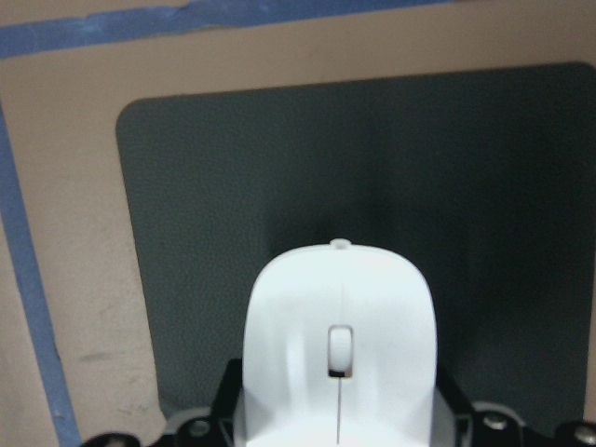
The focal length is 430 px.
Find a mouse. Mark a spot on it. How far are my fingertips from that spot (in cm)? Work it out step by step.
Where the fingertips would meet: at (331, 379), depth ≈ 16.0 cm
Mouse: at (340, 353), depth ≈ 13.2 cm
Ahead = object depth − fingertip depth = 13.2 − 16.0 = -2.8 cm
Right of the fingertips ≈ 0.1 cm
Down from the fingertips ≈ -1.8 cm
Distance = √(ahead² + right² + down²) = √((-2.8)² + 0.1² + (-1.8)²) = 3.3 cm
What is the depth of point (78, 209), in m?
0.16
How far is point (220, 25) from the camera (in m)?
0.14
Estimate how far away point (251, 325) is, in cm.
13.3
